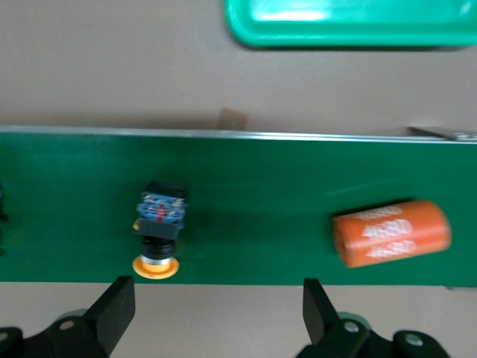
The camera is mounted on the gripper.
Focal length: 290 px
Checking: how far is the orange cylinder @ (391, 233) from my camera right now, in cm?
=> 25 cm from the camera.
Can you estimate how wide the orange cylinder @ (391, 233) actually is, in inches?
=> I'd estimate 2 in.
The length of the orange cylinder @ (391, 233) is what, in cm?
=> 10 cm, roughly.
